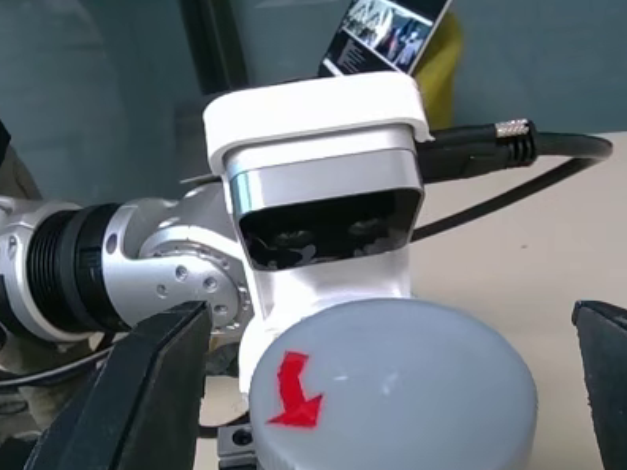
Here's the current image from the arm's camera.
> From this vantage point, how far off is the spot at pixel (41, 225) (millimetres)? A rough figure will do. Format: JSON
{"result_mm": 284}
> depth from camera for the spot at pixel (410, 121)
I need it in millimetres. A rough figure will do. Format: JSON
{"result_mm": 155}
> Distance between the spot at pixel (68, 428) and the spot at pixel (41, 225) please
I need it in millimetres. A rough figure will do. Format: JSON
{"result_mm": 223}
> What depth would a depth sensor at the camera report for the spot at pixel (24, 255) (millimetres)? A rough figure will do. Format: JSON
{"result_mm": 271}
